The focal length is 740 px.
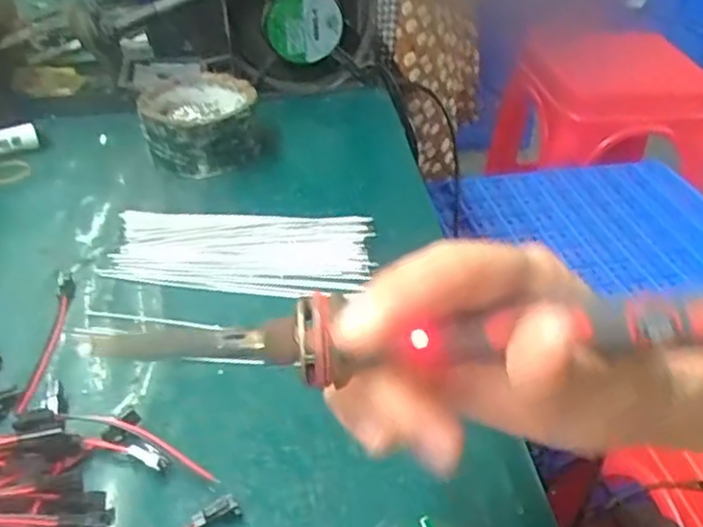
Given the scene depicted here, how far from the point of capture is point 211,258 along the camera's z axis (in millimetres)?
433

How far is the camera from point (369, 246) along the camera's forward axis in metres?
0.442

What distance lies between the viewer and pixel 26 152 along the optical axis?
0.529 meters

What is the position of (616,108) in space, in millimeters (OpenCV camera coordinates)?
(479, -280, 1331)

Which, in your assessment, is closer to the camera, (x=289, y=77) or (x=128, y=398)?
(x=128, y=398)

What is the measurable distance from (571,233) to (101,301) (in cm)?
82.6

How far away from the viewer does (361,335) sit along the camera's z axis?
0.175m

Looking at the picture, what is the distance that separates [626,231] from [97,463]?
3.060 feet

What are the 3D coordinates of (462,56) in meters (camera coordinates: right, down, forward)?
(0.198, -0.371, 1.320)

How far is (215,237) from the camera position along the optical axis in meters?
0.442

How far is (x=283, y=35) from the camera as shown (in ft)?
1.918

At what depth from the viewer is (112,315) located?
0.400m

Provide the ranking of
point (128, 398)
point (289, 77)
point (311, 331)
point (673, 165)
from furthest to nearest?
point (673, 165), point (289, 77), point (128, 398), point (311, 331)

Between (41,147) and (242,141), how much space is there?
0.150 m

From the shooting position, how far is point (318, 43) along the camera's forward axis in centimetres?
59.2

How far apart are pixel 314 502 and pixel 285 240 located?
179mm

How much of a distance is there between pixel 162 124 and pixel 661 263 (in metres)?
0.779

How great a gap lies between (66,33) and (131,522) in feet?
1.378

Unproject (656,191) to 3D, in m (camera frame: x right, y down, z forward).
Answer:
(0.492, -0.116, 1.189)

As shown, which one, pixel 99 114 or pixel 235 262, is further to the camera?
pixel 99 114

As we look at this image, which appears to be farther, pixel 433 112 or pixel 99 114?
pixel 433 112

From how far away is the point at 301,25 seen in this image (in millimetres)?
574

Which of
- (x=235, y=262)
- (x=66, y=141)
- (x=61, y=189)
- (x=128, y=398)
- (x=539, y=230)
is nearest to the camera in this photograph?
(x=128, y=398)
